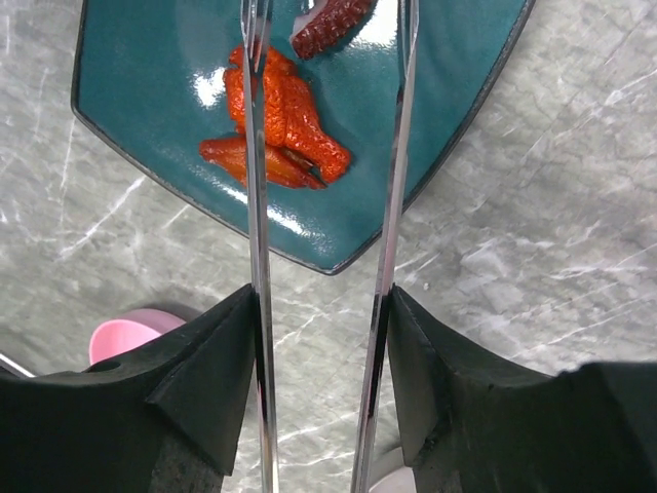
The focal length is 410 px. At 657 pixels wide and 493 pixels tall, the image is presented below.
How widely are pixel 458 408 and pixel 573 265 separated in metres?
0.188

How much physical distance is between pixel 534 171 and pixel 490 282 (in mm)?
64

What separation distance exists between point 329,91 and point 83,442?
173mm

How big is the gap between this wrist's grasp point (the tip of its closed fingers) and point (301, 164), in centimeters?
8.0

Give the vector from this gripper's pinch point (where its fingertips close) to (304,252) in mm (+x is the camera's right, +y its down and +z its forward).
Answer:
(-11, -14, 67)

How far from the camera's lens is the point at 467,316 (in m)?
0.235

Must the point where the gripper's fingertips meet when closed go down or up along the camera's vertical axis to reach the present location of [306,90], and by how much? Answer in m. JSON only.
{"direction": "up", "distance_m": 0.089}

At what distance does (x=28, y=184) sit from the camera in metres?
0.261

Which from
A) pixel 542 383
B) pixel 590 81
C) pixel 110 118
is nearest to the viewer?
pixel 542 383

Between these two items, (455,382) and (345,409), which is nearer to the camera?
(455,382)

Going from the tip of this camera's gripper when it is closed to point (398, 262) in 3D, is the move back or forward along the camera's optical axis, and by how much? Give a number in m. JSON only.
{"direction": "forward", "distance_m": 0.082}

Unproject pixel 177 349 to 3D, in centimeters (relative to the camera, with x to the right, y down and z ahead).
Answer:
(-3.4, 2.3, 8.6)

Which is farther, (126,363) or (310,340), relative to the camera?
(310,340)

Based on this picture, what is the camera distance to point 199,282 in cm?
26.2

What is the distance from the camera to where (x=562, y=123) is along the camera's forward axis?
191 mm

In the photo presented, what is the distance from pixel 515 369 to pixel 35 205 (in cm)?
30.5

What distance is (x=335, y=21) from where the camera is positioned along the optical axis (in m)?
0.169

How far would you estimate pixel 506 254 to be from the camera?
21.8cm

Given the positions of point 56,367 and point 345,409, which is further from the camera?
point 56,367

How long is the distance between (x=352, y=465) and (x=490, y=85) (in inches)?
10.42

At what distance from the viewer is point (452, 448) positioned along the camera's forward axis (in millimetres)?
66

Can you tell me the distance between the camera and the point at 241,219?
8.63 inches

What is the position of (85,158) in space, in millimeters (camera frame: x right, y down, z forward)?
(-154, -53, 246)

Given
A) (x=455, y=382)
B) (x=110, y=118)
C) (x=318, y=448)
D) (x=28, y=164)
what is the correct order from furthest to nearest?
(x=318, y=448)
(x=28, y=164)
(x=110, y=118)
(x=455, y=382)

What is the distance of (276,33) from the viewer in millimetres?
187

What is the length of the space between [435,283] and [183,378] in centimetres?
17.8

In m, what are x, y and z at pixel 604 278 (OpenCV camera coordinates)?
(0.142, 0.018, 0.213)
